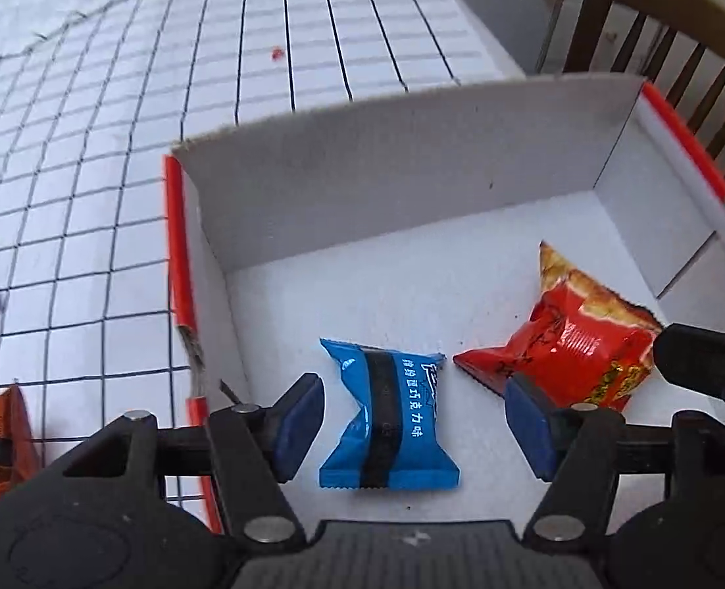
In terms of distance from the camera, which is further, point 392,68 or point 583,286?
point 392,68

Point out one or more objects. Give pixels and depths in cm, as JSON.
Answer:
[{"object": "grid-clothed counter", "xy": [92, 144], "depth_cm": 37.0}, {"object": "blue packet", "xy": [388, 420], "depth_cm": 21.7}, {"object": "white box", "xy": [395, 177], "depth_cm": 27.6}]

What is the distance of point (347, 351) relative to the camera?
248 mm

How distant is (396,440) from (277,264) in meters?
0.14

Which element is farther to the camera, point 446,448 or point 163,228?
point 163,228

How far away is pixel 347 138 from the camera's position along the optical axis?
24.3 centimetres

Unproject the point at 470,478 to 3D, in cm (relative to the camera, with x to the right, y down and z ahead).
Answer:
(5.5, 9.9, 24.6)

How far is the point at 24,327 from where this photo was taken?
28.8 centimetres

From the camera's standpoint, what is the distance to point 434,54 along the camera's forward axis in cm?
42.0

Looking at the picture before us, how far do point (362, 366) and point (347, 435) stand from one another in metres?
0.04

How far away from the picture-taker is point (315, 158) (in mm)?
248

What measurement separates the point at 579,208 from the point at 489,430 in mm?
178

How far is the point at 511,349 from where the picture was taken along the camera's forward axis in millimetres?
241

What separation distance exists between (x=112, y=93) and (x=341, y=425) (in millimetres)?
376

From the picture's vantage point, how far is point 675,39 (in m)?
0.63

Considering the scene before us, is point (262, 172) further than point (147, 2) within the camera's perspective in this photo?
No

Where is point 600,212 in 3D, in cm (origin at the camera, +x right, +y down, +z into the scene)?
(17.4, -5.9, 32.9)

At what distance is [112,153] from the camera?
0.36 metres
